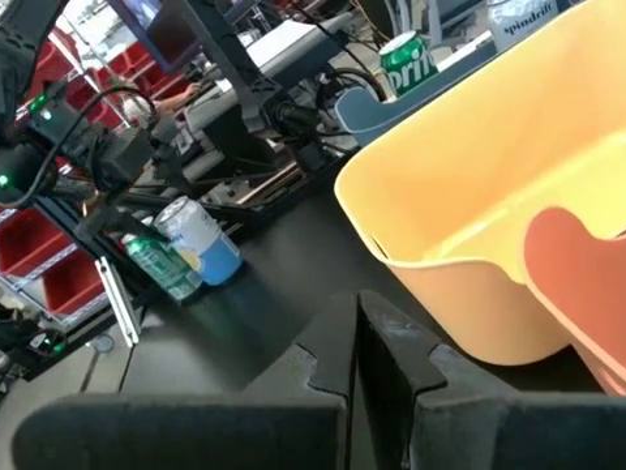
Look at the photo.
less depth (the surface at (450, 165) vs the surface at (304, 363)) = The surface at (304, 363).
the surface at (24, 213) depth = 90.7 in.
farther item, the surface at (108, 120) vs the surface at (491, 140) = The surface at (108, 120).
the surface at (475, 320) distance from lens = 9.2 in.
the surface at (395, 300) camera distance = 14.7 in.
point-to-point distance the surface at (491, 140)–the surface at (108, 120) = 81.2 in.
